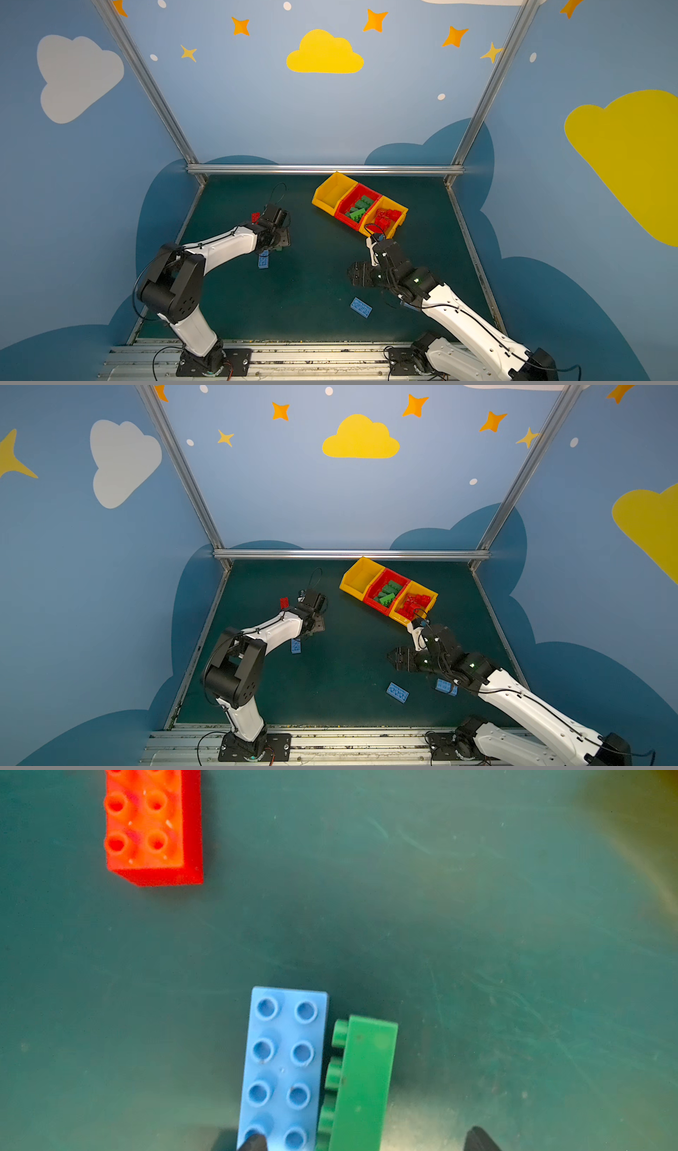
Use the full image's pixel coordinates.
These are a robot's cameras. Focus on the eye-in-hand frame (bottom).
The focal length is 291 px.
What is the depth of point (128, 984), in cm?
14.1
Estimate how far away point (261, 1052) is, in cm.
12.2
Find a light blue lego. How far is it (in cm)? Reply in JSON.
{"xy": [282, 1070], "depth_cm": 12.2}
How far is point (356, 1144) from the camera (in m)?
0.110
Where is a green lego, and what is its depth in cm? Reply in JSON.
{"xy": [358, 1106], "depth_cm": 11.1}
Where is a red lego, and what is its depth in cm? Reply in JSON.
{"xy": [151, 800], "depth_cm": 12.5}
